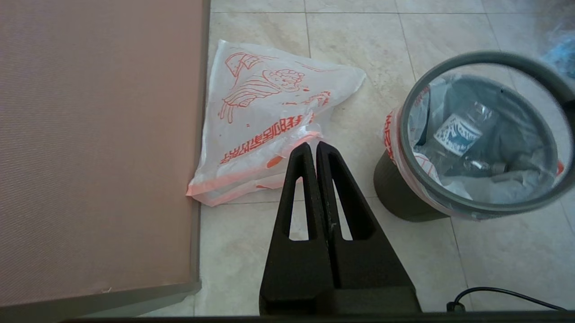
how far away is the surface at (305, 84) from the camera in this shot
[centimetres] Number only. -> 72.2
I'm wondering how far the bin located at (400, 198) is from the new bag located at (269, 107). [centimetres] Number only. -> 32.6
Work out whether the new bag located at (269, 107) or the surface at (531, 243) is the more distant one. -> surface at (531, 243)
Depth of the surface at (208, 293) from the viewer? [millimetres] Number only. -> 607
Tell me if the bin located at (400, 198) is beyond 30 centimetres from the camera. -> Yes.
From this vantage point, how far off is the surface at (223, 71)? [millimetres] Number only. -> 745
